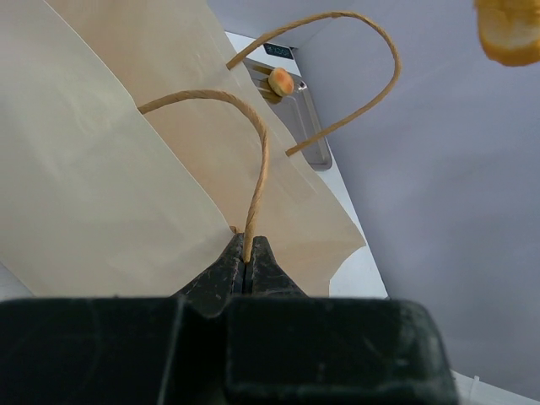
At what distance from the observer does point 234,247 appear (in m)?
0.127

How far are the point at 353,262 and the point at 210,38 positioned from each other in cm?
65.3

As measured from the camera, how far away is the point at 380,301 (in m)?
0.035

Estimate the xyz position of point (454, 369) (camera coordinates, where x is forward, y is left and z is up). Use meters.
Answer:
(0.801, -0.466, -0.399)

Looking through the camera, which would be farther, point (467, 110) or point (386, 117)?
point (386, 117)

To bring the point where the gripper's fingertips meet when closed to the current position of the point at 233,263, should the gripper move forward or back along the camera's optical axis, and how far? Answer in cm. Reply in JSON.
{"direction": "back", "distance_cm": 4.1}

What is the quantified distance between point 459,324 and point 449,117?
480 mm

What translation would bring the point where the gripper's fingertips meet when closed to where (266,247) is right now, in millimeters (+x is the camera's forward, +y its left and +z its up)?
(-21, -6, 1)

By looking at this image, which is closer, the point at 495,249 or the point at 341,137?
the point at 495,249

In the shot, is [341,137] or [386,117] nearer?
[386,117]

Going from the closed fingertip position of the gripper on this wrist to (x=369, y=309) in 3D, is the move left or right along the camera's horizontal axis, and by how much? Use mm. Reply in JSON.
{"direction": "right", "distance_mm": 16}

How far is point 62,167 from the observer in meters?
0.186

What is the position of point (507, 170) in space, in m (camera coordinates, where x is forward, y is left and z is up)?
(0.658, -0.490, 0.070)

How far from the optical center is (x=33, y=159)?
0.615ft

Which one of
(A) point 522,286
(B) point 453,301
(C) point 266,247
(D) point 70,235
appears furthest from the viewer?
(B) point 453,301

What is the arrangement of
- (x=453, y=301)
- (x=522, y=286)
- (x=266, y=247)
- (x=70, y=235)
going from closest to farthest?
(x=266, y=247), (x=70, y=235), (x=522, y=286), (x=453, y=301)

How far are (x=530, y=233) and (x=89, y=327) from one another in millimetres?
829

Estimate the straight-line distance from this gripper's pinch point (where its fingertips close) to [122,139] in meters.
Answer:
0.085

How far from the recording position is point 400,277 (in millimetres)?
849

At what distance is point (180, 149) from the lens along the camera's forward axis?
0.266 metres

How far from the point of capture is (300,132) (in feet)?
2.598

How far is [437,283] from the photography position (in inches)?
31.20

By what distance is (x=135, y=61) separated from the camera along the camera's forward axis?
0.242 meters

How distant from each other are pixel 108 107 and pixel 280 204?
0.447ft

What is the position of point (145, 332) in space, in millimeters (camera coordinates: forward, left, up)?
(34, 12, -13)

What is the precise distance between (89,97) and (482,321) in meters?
0.881
